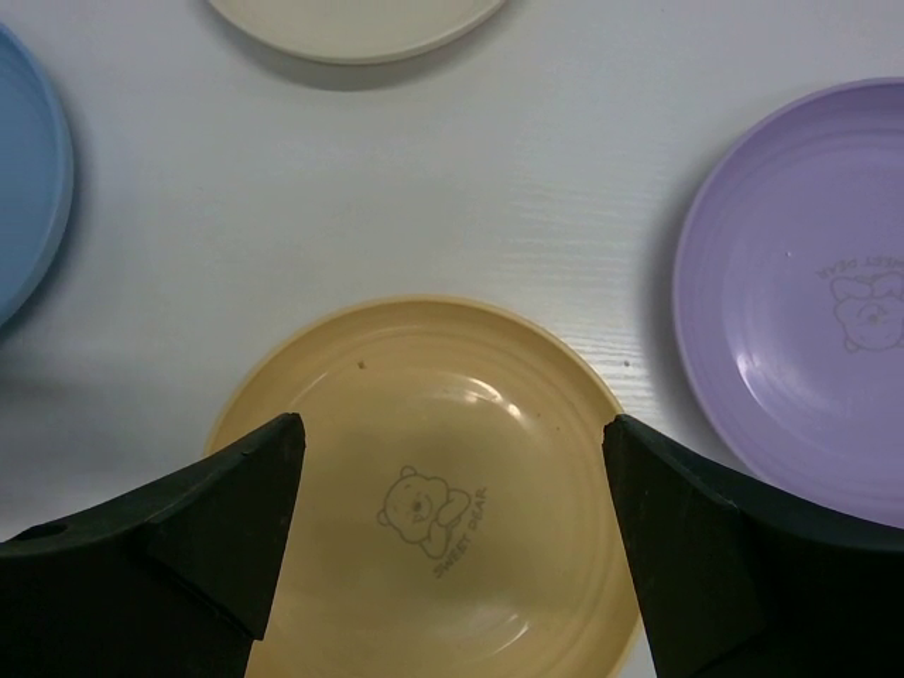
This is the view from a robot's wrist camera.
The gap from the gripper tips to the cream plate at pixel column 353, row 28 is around 231mm.
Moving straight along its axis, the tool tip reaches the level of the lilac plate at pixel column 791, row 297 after 100mm.
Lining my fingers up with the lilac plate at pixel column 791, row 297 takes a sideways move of 155mm to the right.
